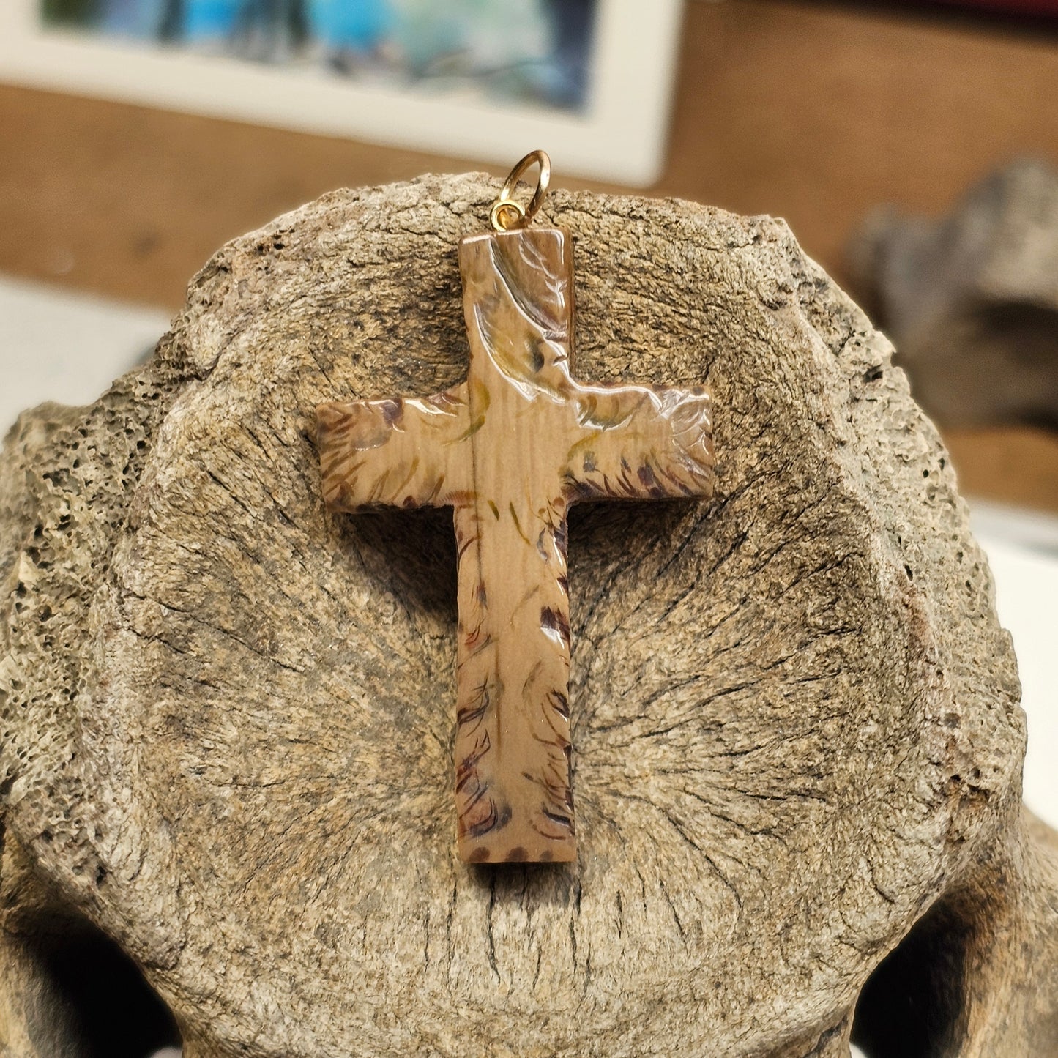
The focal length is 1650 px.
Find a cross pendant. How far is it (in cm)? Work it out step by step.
Location: (514, 518)
Edges: (509, 857), (520, 228)
Size in the image = sqrt((520 - 509)^2 + (857 - 228)^2) = 629 px
True size: about 5.0 cm
Depth = focal length * true size / size in the image = 1650 * 5.0 / 629 = 13.1 cm
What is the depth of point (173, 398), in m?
0.136
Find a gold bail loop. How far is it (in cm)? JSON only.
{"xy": [515, 209], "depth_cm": 13.2}
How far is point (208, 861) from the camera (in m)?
0.129
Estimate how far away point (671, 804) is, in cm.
13.4
